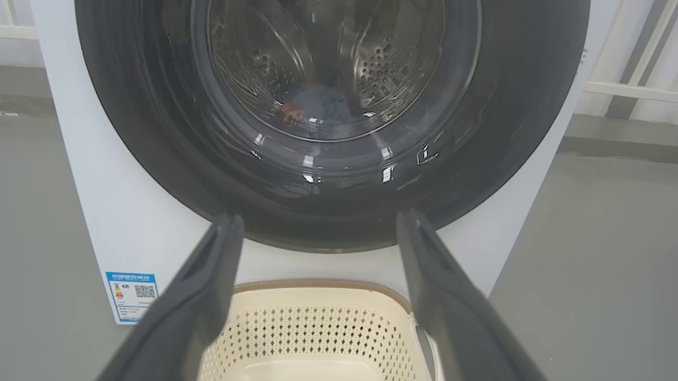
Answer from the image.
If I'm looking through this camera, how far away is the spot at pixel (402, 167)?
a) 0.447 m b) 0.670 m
a
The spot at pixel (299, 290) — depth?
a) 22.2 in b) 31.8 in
a
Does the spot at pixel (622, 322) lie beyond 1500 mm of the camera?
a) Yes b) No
b
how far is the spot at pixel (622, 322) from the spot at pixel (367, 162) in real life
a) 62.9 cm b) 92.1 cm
a
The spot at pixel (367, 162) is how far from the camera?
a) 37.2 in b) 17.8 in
b
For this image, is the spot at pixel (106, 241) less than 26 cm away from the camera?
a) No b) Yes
a
